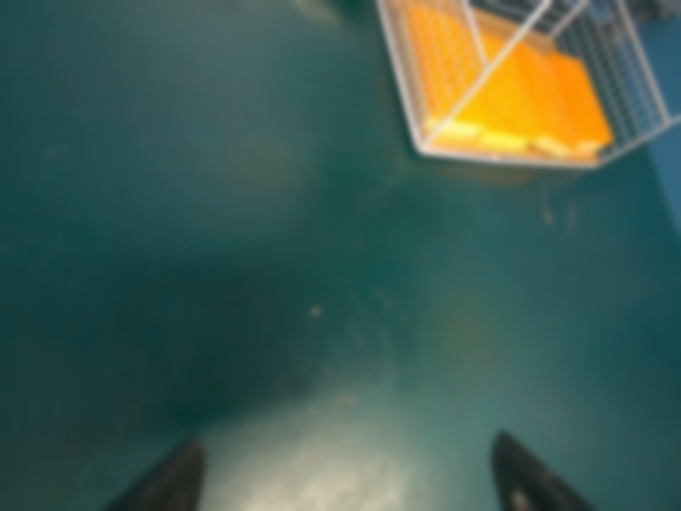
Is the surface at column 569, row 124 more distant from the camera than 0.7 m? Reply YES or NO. NO.
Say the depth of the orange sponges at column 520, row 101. 0.298 m.
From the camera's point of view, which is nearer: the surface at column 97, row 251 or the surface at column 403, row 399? The surface at column 97, row 251.
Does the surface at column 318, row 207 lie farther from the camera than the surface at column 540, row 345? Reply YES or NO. NO.
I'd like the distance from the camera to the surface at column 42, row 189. 0.164 m.
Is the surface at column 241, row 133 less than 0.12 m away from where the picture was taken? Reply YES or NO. NO.
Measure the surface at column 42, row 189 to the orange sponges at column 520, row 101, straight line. 0.386 m.
